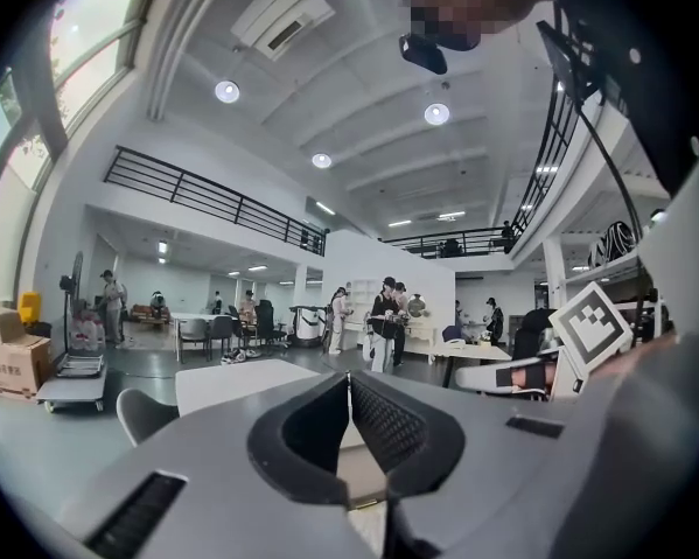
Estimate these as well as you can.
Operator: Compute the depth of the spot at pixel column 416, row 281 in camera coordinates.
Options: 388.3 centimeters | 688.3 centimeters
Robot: 388.3 centimeters
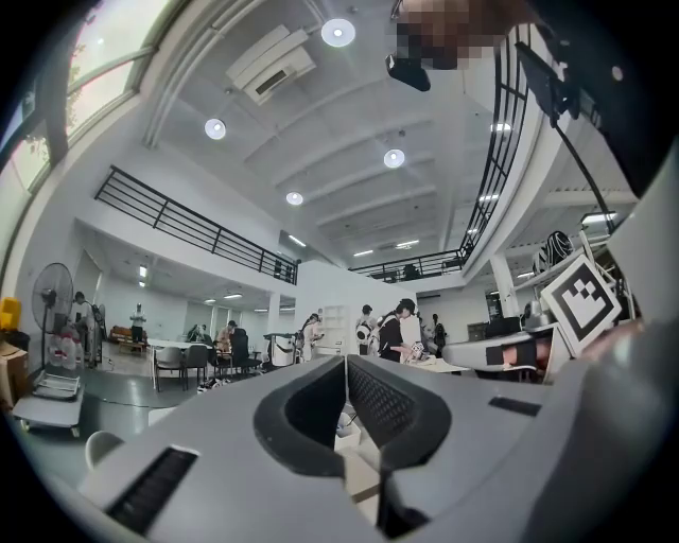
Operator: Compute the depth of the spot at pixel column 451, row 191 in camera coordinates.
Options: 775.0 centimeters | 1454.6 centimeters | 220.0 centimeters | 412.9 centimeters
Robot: 412.9 centimeters
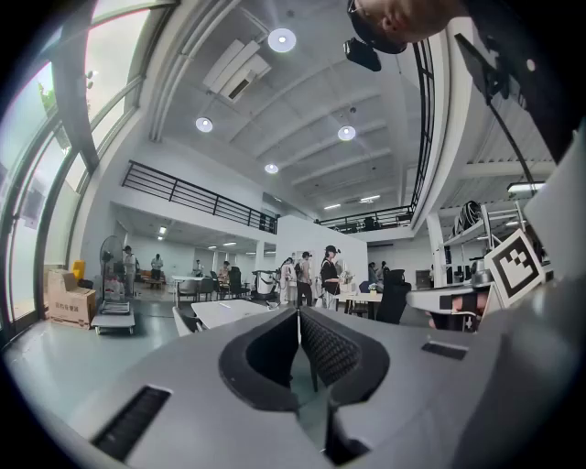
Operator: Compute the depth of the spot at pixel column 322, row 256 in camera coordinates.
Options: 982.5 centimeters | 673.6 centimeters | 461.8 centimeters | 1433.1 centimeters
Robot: 461.8 centimeters
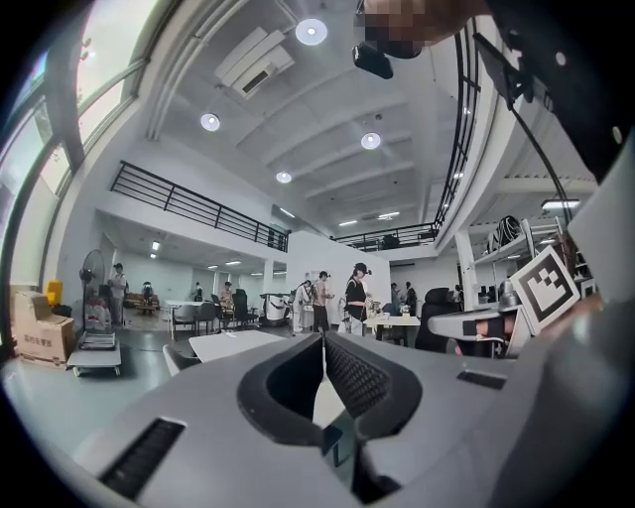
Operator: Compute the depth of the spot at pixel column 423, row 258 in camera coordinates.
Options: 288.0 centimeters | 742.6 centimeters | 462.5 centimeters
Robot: 462.5 centimeters
